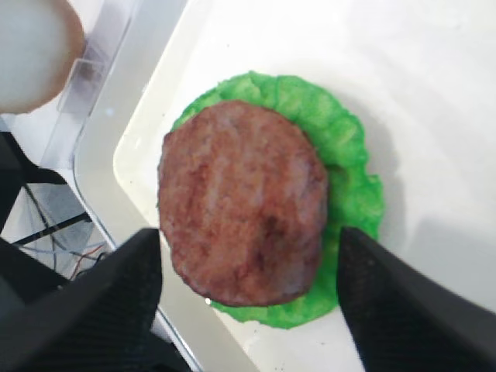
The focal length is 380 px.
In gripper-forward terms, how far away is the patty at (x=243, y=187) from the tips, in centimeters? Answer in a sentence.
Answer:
Projected onto the approach axis, the distance from the fingertips to the patty at (x=243, y=187) comes to 2.6 centimeters.
